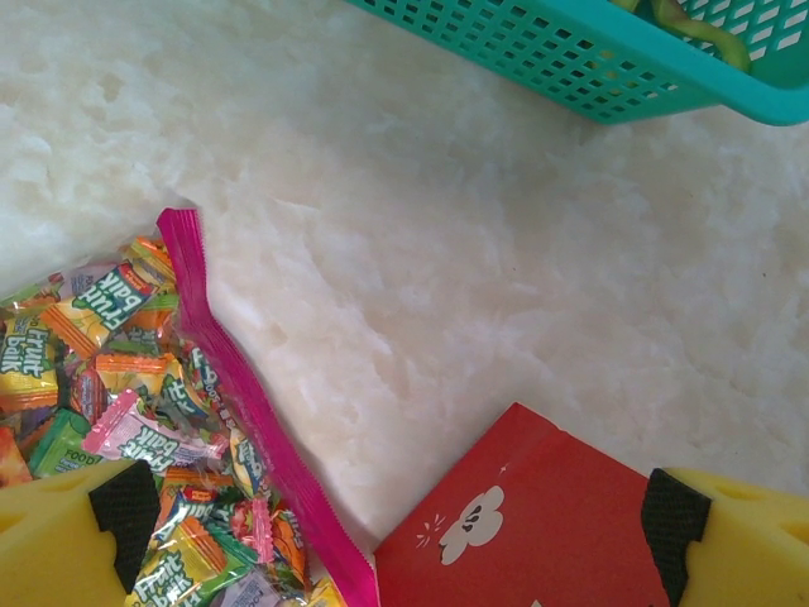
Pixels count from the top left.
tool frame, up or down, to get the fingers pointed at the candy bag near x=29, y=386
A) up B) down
B

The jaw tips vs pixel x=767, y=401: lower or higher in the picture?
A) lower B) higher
A

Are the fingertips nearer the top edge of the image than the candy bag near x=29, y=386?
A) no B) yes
A

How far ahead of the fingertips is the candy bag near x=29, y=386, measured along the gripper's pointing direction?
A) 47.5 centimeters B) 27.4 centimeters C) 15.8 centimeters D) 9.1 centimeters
D

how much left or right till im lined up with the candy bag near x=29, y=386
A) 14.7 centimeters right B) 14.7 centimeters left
B

